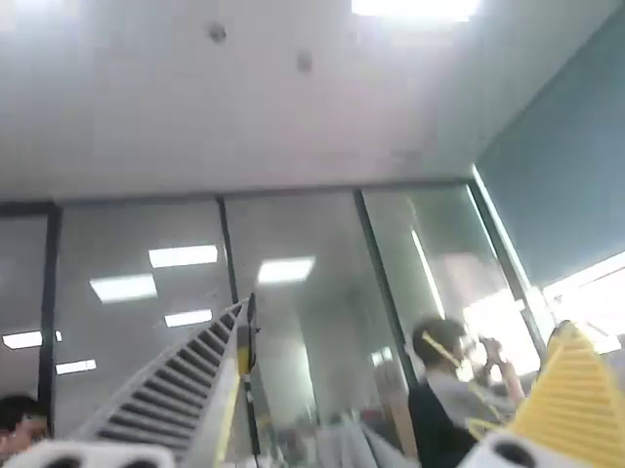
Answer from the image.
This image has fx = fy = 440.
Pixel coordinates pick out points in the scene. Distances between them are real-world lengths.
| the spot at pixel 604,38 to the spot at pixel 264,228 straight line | 2.04m |
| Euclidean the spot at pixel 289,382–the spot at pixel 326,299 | 0.54m |
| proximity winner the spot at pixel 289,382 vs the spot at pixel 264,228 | The spot at pixel 289,382 |
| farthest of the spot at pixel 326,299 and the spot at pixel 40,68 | The spot at pixel 326,299 |
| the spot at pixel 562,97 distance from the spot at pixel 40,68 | 2.49m |
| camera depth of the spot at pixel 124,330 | 2.26m |
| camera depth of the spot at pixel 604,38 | 2.12m |
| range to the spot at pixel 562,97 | 2.38m |
